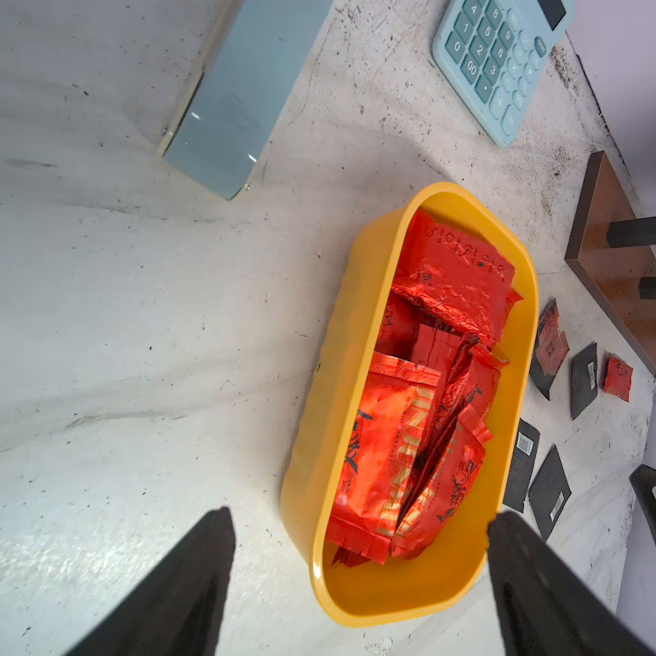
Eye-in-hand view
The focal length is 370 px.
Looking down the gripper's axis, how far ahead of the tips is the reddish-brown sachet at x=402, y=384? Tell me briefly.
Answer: 112mm more.
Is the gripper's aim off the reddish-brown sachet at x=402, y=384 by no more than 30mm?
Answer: No.
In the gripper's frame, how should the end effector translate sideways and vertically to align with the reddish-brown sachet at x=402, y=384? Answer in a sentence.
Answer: Move 20mm to the right and 36mm down.
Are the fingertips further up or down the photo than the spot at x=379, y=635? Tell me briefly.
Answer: The fingertips are further up in the photo.
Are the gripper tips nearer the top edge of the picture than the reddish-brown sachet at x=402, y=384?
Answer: No.
